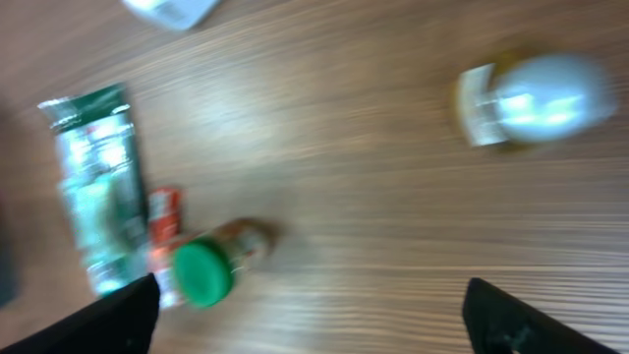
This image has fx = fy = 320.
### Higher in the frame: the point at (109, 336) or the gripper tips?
the gripper tips

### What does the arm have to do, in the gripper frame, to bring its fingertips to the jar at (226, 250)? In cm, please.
8.1 centimetres left / 11.8 centimetres down / 17.3 centimetres forward

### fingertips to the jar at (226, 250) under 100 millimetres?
nope

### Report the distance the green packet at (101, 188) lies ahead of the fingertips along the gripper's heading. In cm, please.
roughly 28.1 centimetres

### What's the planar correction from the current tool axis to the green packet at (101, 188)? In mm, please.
265 millimetres left / 107 millimetres down

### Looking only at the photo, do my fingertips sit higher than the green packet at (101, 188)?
nope

